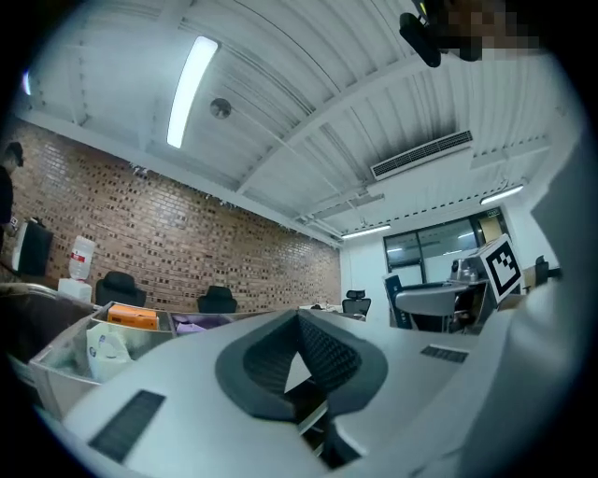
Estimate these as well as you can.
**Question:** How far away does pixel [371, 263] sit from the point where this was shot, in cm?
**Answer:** 540

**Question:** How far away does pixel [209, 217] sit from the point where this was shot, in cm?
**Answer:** 255

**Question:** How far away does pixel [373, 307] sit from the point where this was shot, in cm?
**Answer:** 488

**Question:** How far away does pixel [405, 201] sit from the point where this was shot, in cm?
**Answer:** 367

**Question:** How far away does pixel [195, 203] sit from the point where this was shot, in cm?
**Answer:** 238

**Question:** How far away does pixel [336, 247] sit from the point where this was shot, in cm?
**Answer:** 616

